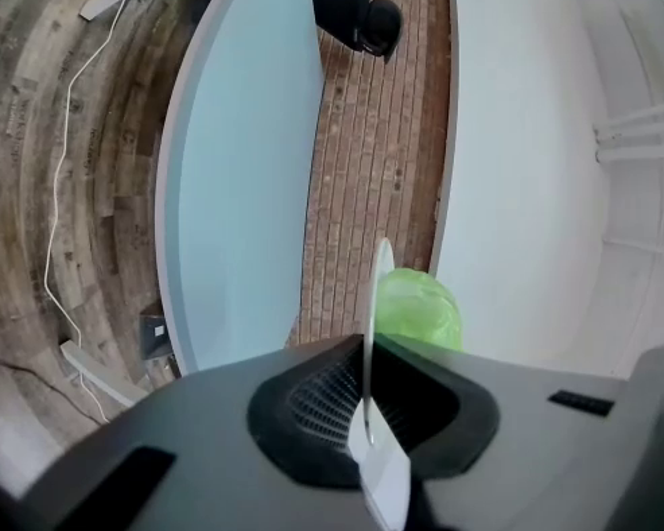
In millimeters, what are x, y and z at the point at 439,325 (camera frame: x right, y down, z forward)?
(65, 39, 113)

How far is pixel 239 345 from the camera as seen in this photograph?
1.279 feet

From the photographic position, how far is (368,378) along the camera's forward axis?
102mm

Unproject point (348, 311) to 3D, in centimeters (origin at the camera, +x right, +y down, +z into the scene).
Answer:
(8.3, 25.2, 109.2)

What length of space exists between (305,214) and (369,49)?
0.768 m

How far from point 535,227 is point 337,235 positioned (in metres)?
1.109

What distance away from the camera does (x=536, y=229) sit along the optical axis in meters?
0.777

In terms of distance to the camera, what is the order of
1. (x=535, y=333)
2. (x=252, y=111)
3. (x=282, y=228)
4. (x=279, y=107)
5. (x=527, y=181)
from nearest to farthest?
1. (x=252, y=111)
2. (x=279, y=107)
3. (x=282, y=228)
4. (x=527, y=181)
5. (x=535, y=333)

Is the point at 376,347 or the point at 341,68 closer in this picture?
the point at 376,347

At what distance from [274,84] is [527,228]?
1281 mm

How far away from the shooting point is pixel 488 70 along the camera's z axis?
551 mm

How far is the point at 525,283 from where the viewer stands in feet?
2.877

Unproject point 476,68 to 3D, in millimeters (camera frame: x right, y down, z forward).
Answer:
(681, -971, 559)

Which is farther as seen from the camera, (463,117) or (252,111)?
(463,117)

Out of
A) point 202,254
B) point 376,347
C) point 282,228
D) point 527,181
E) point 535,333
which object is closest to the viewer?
point 376,347

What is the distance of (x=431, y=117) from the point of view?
2.551ft

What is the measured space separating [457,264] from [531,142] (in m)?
0.816

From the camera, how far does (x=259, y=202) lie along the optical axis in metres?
0.418

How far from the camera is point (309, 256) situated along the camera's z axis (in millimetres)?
1011

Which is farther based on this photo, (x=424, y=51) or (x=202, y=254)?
(x=424, y=51)

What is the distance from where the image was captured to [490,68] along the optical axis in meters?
0.542

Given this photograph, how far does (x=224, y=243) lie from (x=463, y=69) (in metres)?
1.223

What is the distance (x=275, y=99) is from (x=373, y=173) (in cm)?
62.5
